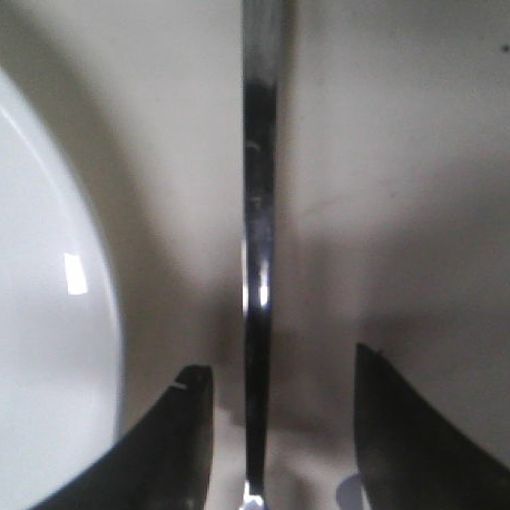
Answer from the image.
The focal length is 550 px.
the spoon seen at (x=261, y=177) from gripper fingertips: 2 in
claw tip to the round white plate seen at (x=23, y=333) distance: 3 in
